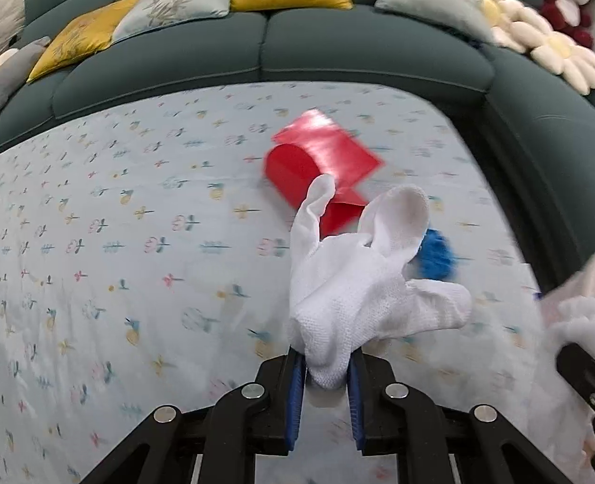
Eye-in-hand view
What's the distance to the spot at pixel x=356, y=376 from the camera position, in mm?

Estimated at 81mm.

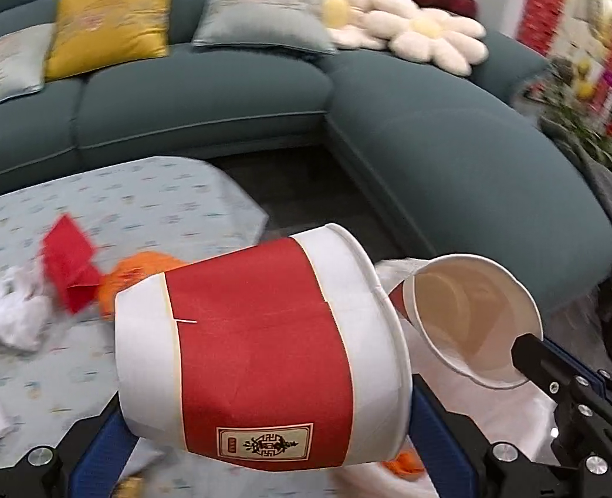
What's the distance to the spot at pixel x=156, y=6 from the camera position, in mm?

Estimated at 923mm.

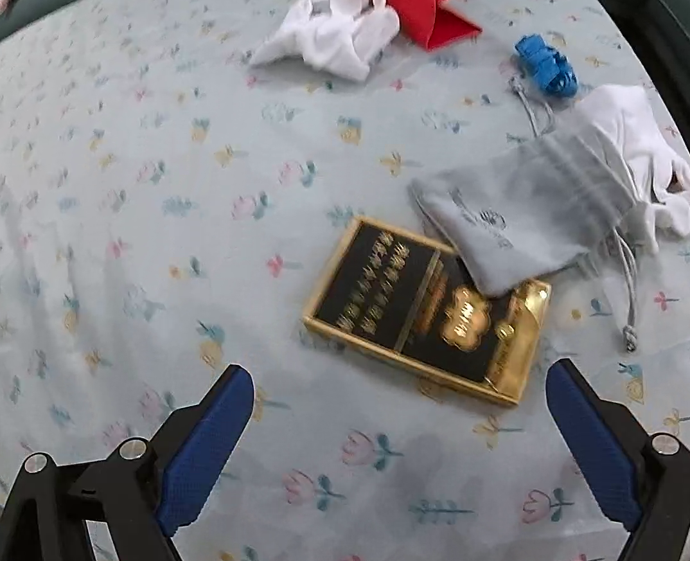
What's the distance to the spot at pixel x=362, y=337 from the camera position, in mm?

Estimated at 155mm.

